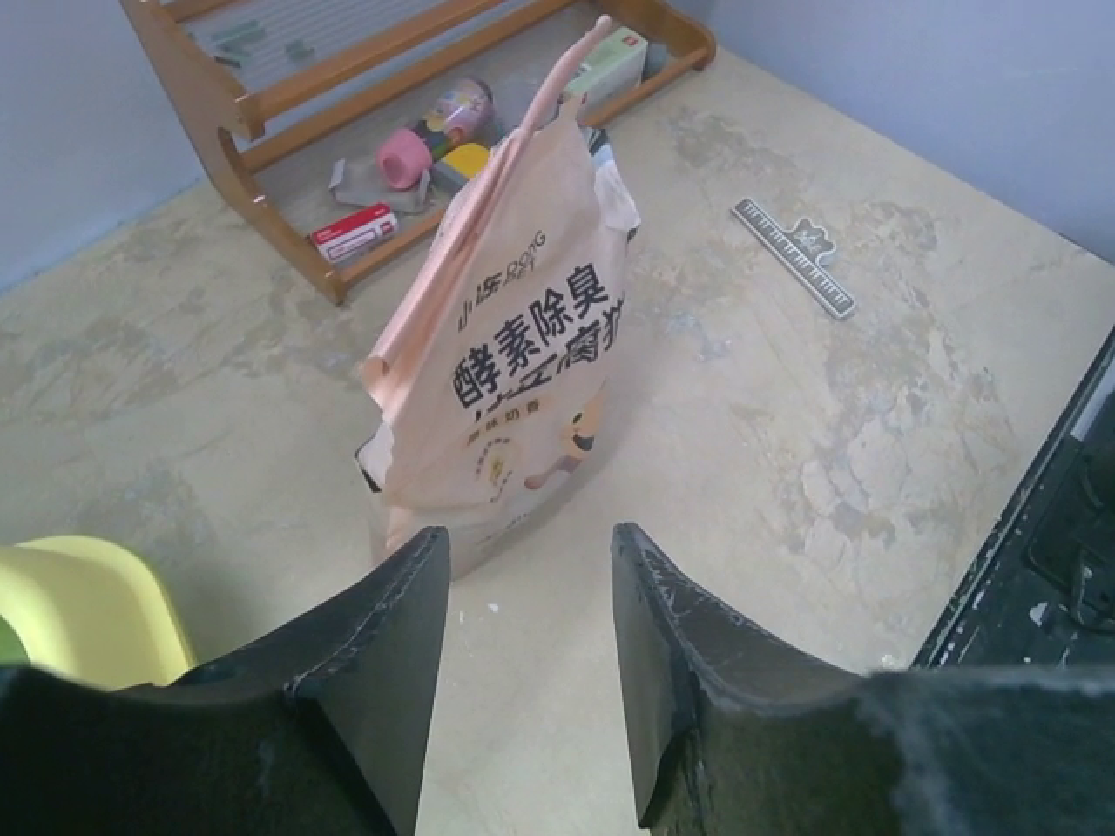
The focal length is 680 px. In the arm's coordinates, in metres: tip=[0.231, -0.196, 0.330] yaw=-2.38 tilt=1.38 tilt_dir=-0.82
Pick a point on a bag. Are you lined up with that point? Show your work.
Bag: at (490, 364)
Spot straight below the gripper: (525, 728)
Error right in the image: about -0.019 m
Error up in the image: about 0.126 m
Image right, in the arm's axes = (cos(yaw), sin(yaw)) = (cos(-2.38), sin(-2.38)) = (-0.724, -0.690)
Image up, in the arm's axes = (-sin(yaw), cos(yaw)) = (0.690, -0.724)
Move = error right * image right + error up * image up = -0.019 * (-0.724, -0.690) + 0.126 * (0.690, -0.724) = (0.101, -0.078) m
New position = tip + move = (0.231, -0.196) + (0.101, -0.078) = (0.332, -0.274) m
Distance to move = sqrt(0.101^2 + (-0.078)^2) = 0.128 m
Lined up (within 0.02 m)? 0.128 >= 0.02, so no
